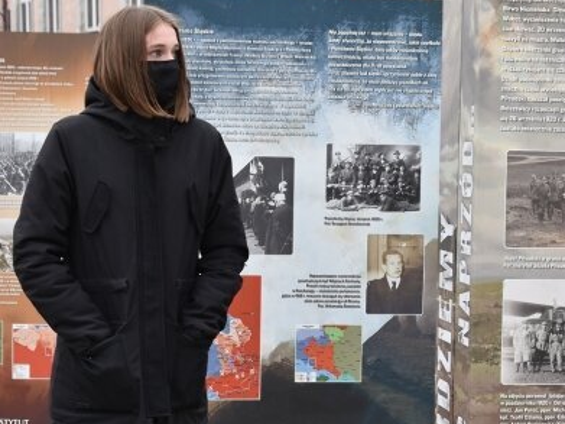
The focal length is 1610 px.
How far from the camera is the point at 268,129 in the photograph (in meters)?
5.55

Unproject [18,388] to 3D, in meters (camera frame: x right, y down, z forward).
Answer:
(-1.32, 0.88, 8.07)

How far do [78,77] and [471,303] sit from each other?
161 inches

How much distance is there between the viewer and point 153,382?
402 cm

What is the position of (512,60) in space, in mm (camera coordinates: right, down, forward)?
(564, -373, 3942)

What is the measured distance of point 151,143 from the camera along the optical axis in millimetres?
4107

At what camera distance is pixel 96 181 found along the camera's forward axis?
4034 mm

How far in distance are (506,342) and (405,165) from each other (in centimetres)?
170

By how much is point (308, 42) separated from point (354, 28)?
0.17 m

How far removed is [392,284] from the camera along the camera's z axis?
225 inches

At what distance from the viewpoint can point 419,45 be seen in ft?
18.3

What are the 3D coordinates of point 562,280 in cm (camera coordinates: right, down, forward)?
(71, 17, 402)

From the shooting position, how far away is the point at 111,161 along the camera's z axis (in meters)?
4.06

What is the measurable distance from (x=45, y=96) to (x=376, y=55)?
8.51ft

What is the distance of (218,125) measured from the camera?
18.1 feet

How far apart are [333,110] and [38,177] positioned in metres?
1.76

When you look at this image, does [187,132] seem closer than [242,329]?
Yes

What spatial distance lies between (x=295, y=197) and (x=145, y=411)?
1746 mm

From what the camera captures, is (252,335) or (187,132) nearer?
(187,132)

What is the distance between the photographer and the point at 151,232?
4063mm

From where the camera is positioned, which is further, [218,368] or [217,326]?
[218,368]
